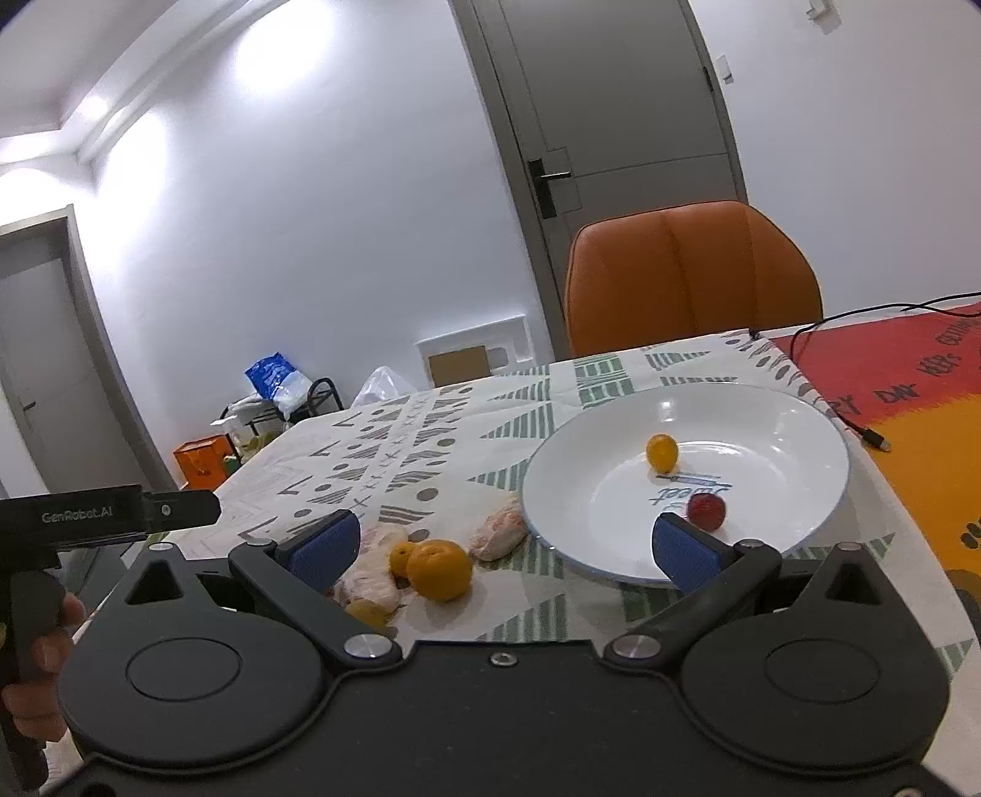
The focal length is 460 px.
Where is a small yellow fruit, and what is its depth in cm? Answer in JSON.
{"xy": [662, 449], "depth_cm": 30.4}
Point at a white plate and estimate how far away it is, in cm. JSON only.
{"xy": [758, 446], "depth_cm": 28.6}
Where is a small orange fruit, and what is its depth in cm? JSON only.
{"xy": [437, 568], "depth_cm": 25.2}
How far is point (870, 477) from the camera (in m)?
0.211
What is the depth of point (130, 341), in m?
2.050
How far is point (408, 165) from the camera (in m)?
1.583
